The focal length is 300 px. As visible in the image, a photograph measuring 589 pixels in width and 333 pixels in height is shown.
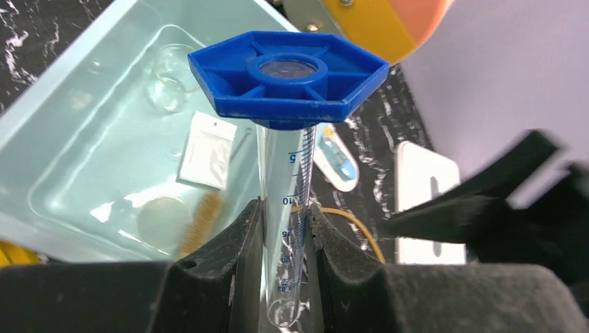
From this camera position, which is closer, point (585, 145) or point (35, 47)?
point (35, 47)

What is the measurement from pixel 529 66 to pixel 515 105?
0.073 metres

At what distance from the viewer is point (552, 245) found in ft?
0.611

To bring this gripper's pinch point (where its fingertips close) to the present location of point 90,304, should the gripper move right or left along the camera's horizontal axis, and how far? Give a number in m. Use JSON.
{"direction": "left", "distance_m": 0.018}

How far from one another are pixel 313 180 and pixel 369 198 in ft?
0.432

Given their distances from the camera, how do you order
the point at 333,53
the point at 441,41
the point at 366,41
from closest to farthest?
the point at 333,53, the point at 366,41, the point at 441,41

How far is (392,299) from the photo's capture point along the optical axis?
3.8 centimetres

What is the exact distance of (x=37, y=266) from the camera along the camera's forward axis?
0.109 feet

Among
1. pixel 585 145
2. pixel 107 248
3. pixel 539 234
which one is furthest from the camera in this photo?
pixel 585 145

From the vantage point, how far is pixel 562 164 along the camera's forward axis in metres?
0.569

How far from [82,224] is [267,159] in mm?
292

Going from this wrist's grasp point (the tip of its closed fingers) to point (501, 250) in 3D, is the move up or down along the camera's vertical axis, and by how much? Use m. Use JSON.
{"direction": "down", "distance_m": 0.040}

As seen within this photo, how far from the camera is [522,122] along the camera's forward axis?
592 mm

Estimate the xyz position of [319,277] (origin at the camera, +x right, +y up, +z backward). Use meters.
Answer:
(0.009, -0.032, -0.089)

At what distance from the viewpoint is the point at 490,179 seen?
0.663 ft

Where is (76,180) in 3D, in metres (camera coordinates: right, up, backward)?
(-0.216, -0.011, -0.303)

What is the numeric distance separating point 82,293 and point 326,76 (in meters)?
0.072

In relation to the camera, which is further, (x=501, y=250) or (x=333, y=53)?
(x=501, y=250)

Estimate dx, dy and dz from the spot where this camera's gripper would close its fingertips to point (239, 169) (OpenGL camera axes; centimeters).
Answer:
(-6.5, 1.8, -26.4)

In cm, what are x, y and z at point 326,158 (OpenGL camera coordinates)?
(6.2, 1.8, -50.7)

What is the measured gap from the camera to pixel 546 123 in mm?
567

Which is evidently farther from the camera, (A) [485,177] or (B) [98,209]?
(B) [98,209]

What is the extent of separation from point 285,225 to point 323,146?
15.67 inches

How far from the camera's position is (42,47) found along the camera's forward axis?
317 mm

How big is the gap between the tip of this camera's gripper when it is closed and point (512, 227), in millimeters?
172

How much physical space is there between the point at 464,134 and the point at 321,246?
28.23 inches

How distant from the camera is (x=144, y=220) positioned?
0.337 meters
